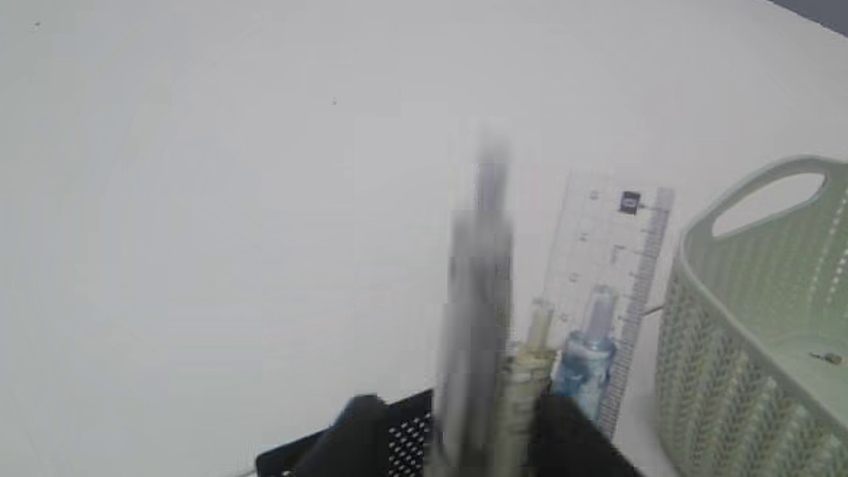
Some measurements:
Q: how far left-right is the ruler at pixel (614, 220) relative to the hand
Roughly is fine. Answer in a sentence.
A: The side-to-side move that centers the gripper on the ruler at pixel (614, 220) is 3 cm to the right.
Q: In this wrist-cam shot, should you move up or down to point straight at the ruler at pixel (614, 220)? Answer in a sentence.
A: In the camera picture, the jaws need to travel toward the ruler at pixel (614, 220) by going up.
Q: Tool tip moves 4 cm along its heading. Still short of the ruler at pixel (614, 220) afterwards?
A: yes
